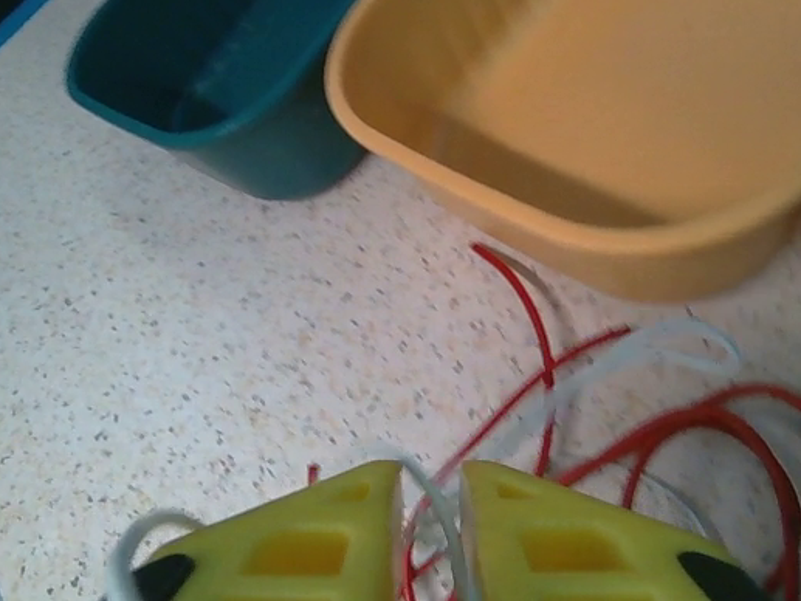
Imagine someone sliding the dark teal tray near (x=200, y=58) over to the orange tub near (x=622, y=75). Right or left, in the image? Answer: right
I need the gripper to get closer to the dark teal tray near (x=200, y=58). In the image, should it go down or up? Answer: up
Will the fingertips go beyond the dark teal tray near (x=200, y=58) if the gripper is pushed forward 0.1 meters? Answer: No
